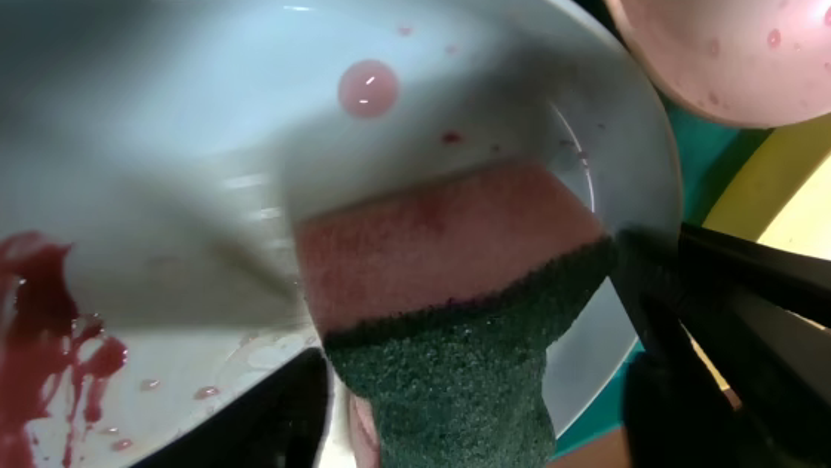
**If the white plate @ 186,36 gets towed away from the middle of the image, which side goes first, left or right?**
left

**If a hand at the photo's centre reaches for the white plate @ 186,36, does it go left or right?**
left

